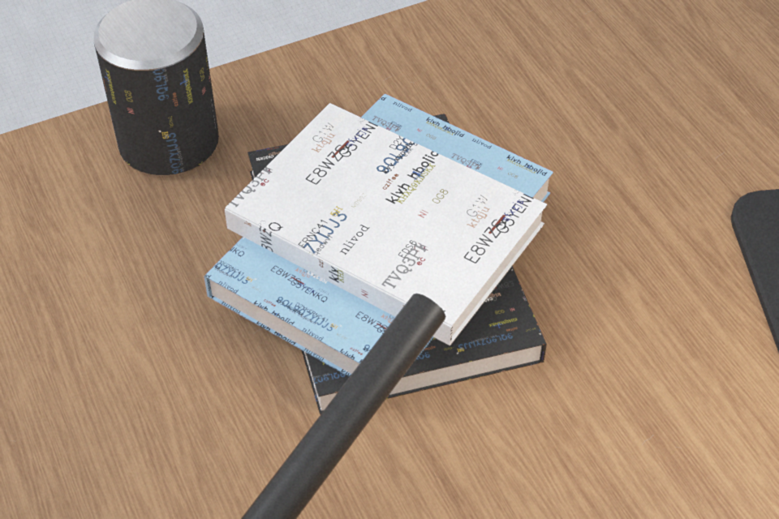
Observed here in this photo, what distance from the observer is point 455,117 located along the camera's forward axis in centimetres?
96.8

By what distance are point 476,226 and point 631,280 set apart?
0.125 metres

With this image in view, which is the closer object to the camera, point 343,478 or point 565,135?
point 343,478

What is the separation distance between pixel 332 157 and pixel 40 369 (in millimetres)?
233

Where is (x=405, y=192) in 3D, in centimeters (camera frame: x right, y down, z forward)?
(1.0, -4.4, 83.4)

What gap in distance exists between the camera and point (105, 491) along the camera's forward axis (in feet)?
2.507

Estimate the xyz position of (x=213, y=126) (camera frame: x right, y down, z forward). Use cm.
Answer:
(-12.7, -9.6, 92.6)

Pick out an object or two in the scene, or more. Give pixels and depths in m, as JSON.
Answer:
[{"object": "book", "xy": [386, 218], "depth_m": 0.820}]

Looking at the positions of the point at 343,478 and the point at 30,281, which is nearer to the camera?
the point at 343,478

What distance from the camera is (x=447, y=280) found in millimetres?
787

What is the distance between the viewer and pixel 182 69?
85.7 centimetres

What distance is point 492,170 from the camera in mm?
873

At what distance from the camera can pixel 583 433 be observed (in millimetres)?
790

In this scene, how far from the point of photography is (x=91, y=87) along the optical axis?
2.035m

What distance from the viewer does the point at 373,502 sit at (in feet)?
2.491

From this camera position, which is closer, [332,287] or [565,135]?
[332,287]

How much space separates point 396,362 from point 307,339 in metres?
0.147

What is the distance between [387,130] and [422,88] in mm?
128
